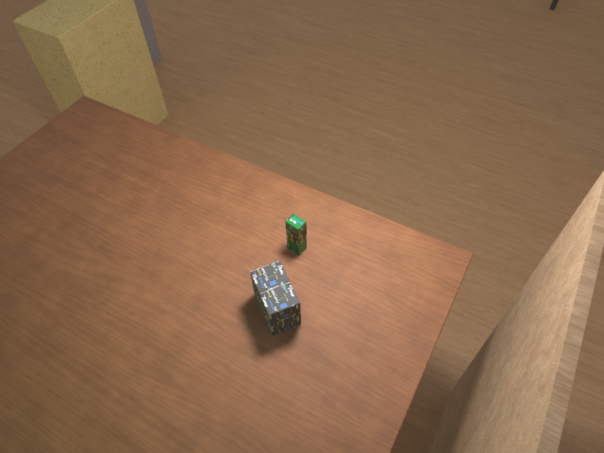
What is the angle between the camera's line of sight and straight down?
38°
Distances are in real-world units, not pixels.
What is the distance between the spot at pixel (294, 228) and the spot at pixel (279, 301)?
18.1 cm
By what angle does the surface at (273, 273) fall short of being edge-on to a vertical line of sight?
90°
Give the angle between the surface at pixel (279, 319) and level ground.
90°
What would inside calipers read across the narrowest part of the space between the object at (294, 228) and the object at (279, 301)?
8.4 cm
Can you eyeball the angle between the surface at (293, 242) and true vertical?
0°
